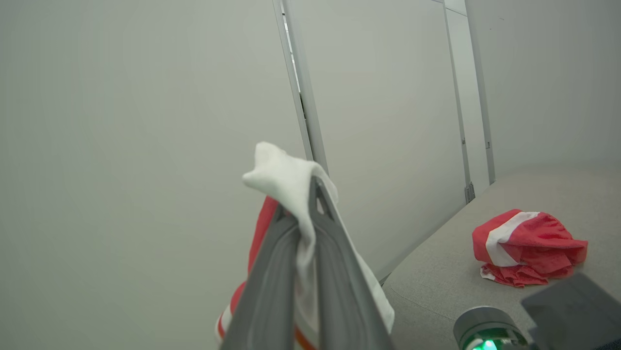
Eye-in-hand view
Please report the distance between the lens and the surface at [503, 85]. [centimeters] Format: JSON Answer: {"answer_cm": 111.1}
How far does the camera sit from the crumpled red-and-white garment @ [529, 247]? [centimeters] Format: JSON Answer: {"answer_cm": 40.8}
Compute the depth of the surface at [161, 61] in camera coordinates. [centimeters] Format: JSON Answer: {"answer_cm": 50.4}
